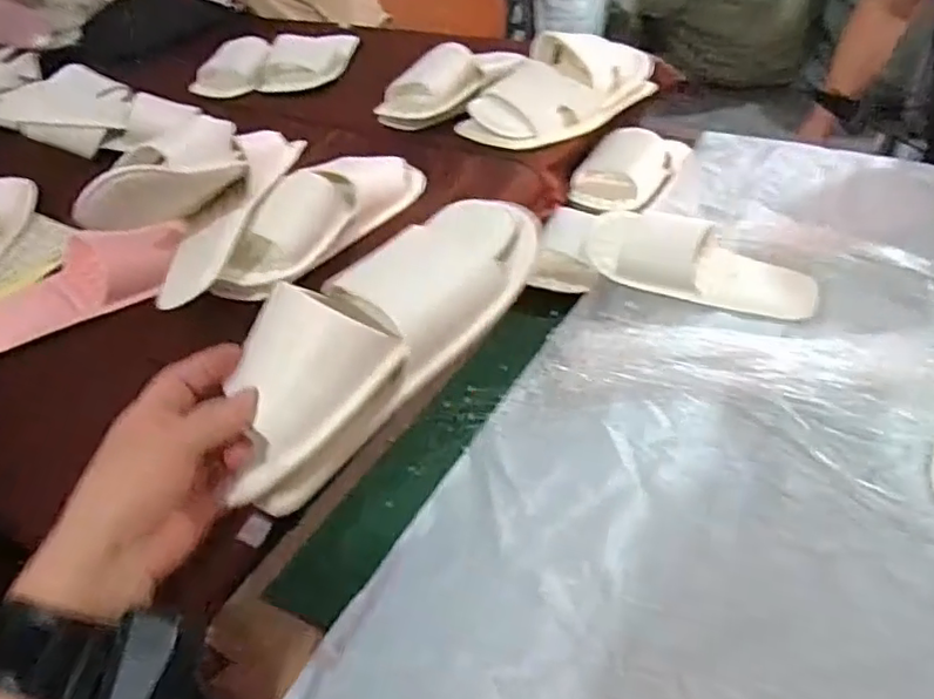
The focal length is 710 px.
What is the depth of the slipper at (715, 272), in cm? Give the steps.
Edge pixels: (588, 234), (818, 290)
Actual size parallel to the image plane ~ 24.6 cm
Apparent size = sqrt((818 - 588)**2 + (290 - 234)**2) = 237 px
Depth = focal length * actual size / apparent size = 710 * 24.6 / 237 = 73.7 cm
